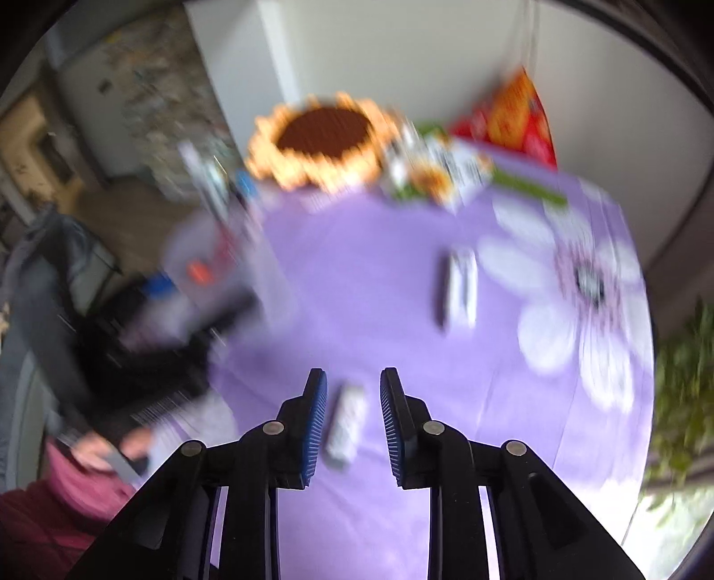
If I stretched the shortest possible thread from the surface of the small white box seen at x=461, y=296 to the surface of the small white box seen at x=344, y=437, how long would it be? 7.8 centimeters
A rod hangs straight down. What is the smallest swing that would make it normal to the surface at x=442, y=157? 8 degrees
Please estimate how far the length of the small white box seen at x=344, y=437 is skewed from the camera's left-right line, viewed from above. 75 degrees
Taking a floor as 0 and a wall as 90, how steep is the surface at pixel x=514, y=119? 51 degrees
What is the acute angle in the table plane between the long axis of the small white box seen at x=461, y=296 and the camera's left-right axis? 78 degrees
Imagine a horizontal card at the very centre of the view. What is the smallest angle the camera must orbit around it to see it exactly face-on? 33 degrees
